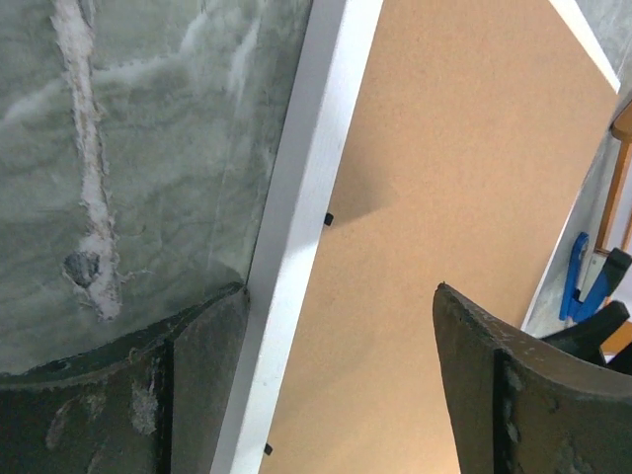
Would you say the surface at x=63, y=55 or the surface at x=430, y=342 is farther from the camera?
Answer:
the surface at x=430, y=342
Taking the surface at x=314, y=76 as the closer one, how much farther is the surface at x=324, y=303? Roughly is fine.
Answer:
4cm
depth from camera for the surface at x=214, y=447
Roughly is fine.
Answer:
12cm
